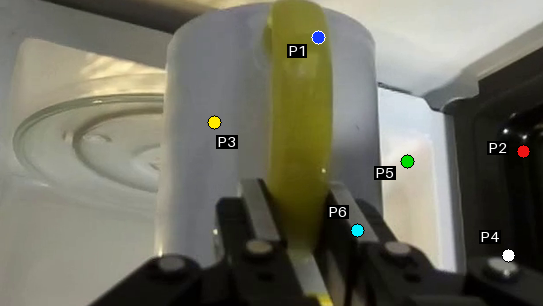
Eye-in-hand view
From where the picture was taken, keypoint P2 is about 398 mm away.
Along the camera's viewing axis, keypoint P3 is 183 mm out.
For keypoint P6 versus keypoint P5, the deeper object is keypoint P5.
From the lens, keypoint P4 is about 377 mm away.
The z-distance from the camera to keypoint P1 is 167 mm.
